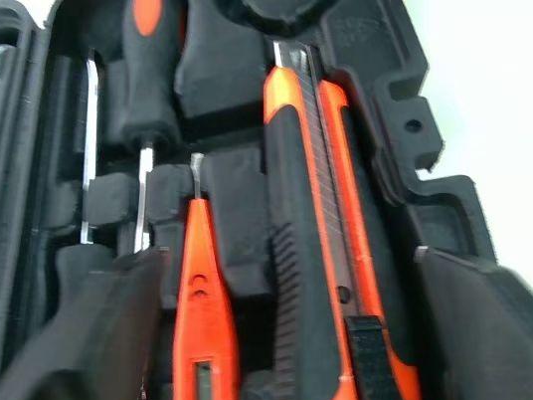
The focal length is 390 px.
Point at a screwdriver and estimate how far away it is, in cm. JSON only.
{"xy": [151, 20], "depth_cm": 15.9}
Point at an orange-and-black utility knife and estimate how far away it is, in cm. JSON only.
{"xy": [346, 388], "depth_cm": 8.7}
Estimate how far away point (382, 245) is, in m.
0.111
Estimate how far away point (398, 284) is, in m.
0.109
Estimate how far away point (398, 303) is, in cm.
10.6
